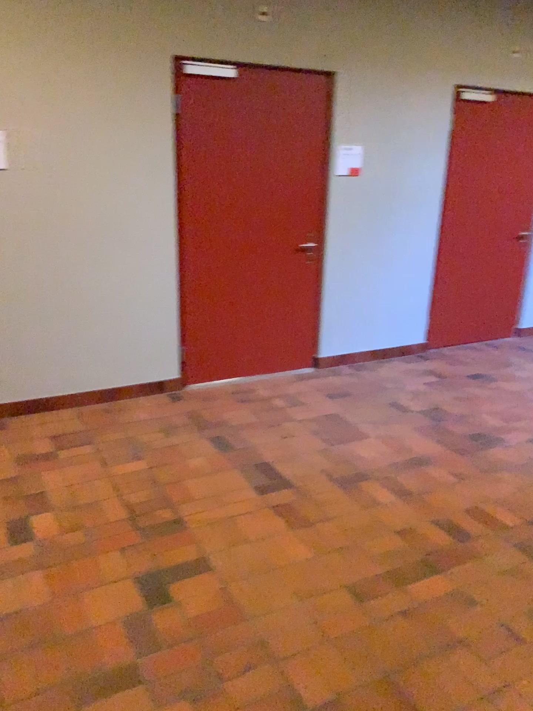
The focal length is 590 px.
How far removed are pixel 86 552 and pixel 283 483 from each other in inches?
40.4

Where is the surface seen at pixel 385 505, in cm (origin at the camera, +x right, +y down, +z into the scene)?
(58, 76, 284)

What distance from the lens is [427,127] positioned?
4.51 meters

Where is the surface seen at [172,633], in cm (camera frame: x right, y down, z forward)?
(-32, 99, 204)

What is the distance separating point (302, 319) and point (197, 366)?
913 millimetres

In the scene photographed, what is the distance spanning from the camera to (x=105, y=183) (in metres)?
3.64

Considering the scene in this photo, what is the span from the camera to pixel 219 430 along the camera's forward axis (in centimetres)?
360

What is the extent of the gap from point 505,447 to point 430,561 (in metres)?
1.29

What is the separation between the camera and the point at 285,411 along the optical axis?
3.90 meters

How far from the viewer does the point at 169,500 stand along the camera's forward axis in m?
2.84

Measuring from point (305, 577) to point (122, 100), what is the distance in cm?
287

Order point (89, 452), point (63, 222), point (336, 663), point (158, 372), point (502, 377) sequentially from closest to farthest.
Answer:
point (336, 663)
point (89, 452)
point (63, 222)
point (158, 372)
point (502, 377)

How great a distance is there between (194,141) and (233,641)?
9.87 ft

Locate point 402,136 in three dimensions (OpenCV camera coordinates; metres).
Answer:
(1.04, -1.61, 4.49)

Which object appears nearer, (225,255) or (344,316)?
(225,255)

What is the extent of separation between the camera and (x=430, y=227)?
4766 mm

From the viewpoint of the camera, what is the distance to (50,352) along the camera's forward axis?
378cm

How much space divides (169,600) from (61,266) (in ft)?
7.32

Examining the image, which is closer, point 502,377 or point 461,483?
point 461,483

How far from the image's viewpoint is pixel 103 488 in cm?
292

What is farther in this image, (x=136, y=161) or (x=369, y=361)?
(x=369, y=361)

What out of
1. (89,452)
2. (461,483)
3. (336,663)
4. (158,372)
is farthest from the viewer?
(158,372)

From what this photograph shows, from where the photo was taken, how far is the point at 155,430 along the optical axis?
357 cm
